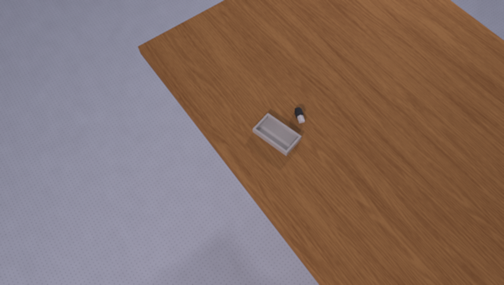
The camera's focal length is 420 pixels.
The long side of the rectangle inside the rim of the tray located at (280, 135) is 80mm.
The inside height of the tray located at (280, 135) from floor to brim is 9mm.
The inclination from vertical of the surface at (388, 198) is 90°.
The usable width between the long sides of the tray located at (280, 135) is 41mm.
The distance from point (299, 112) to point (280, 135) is 64mm.
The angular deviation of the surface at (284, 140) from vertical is 90°.
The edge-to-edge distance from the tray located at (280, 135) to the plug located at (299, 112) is 26mm.
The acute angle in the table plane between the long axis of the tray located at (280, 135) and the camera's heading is 48°.
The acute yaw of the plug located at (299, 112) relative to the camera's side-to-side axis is 76°.
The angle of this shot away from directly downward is 28°.
